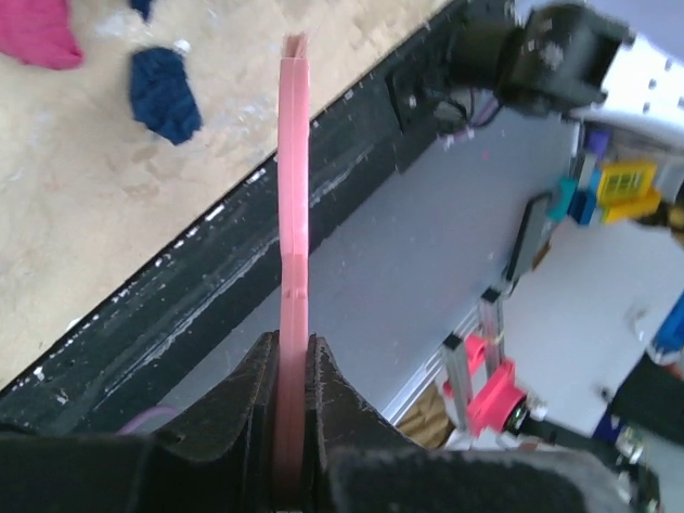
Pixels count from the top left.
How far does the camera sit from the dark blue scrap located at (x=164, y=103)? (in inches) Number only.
12
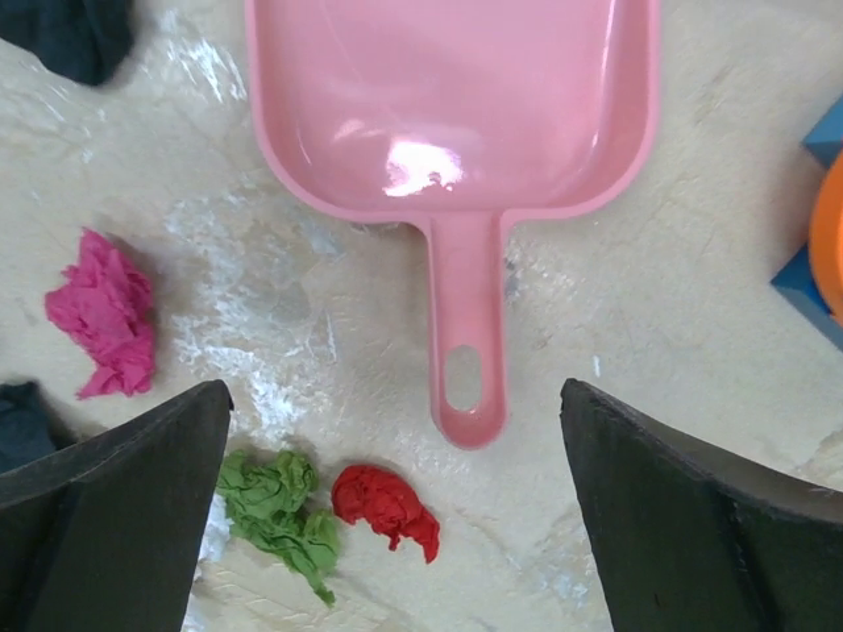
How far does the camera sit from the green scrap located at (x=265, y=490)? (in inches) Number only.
9
